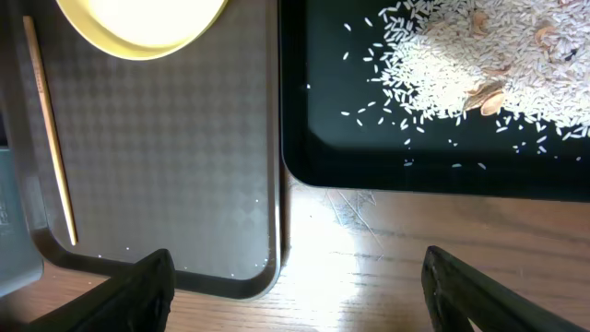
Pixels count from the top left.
> Looking down the gripper's axis, how far ahead of the tips is the black tray @ <338, 153>? (Unit: cm)
15.4 cm
> In this picture, the black tray @ <338, 153> is left of the gripper or right?
right
